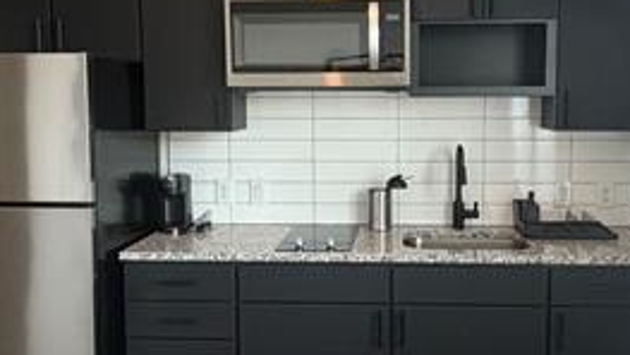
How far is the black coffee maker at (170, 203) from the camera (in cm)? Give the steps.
Edge pixels: (167, 173), (167, 234)
Actual span: about 28.0 cm
Span in the image = 234 - 173 = 61 px
Focal length: about 730 px
Distance from the camera = focal length * actual span / span in the image = 730 * 28.0 / 61 = 335.1 cm
